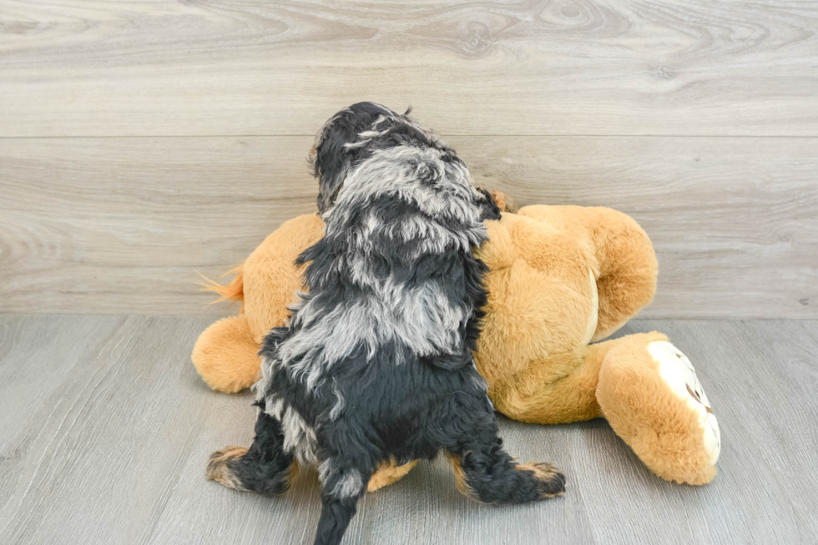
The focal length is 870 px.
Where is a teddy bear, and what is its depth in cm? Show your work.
Pixel: (525, 334)
Endpoints: (212, 284), (692, 367)
Size in the image = √((692 - 212)² + (367 - 284)²) = 487 px
Actual size ≈ 44.0 cm
Distance from the camera = focal length · actual size / size in the image = 870 · 44.0 / 487 = 78.6 cm
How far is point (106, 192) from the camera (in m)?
0.950
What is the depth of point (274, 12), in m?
0.859
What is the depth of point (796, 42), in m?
0.862
